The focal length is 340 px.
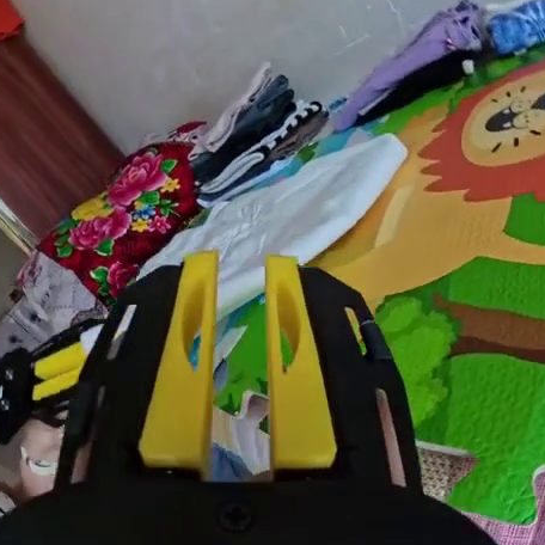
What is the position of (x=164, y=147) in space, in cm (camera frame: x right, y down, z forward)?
(-52.7, -61.5, 152.8)

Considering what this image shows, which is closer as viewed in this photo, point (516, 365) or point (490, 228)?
point (516, 365)

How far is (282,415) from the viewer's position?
0.226 feet

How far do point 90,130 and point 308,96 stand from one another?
5.263 ft

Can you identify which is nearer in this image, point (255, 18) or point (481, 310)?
point (481, 310)

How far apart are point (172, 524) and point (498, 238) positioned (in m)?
0.344

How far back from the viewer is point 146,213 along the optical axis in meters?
1.314

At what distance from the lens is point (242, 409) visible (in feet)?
1.173

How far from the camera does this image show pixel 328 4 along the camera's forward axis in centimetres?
99.8

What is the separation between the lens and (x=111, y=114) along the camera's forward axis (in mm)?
1954

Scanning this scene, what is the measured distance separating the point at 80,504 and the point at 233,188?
1.234 meters

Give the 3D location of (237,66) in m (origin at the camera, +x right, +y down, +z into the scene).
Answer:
(-0.144, -0.941, 1.360)

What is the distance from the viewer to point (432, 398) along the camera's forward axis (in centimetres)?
22.7

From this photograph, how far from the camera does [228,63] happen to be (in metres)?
1.369

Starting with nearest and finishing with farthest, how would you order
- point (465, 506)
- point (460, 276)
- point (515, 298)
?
point (465, 506) < point (515, 298) < point (460, 276)

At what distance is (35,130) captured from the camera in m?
1.745

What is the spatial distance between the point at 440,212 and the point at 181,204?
1144 mm

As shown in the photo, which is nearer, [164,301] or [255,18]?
[164,301]

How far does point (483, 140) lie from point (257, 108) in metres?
0.789

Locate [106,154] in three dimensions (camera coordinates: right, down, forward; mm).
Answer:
(-1153, -825, 2084)

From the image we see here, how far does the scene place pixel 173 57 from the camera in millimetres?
1449

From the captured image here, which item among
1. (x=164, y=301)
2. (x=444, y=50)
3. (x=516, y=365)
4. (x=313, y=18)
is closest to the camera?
(x=164, y=301)

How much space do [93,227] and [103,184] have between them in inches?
35.25
